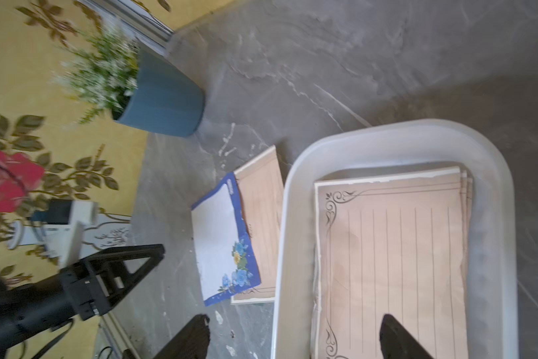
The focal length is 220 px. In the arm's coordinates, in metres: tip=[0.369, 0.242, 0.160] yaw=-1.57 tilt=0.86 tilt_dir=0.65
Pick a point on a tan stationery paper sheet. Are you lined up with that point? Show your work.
Tan stationery paper sheet: pixel (392, 222)
Spot straight below the gripper: (377, 283)
Gap right in the picture ≈ 0.017 m
Gap up in the picture ≈ 0.053 m
Picture right, in the arm's axes = (cos(yaw), sin(yaw)) = (cos(-1.57), sin(-1.57)) = (0.001, -1.000)
Picture up, in the arm's axes = (-sin(yaw), cos(yaw)) = (1.000, 0.001)
Move = gap right × picture right + gap up × picture up = 0.017 × (0.001, -1.000) + 0.053 × (1.000, 0.001) = (0.053, -0.017) m
New position = tip + move = (0.369, 0.242) + (0.053, -0.017) = (0.422, 0.225) m
Distance to move = √(0.053² + (-0.017)²) = 0.056 m
Lined up (within 0.02 m)? 0.056 ≥ 0.02, so no
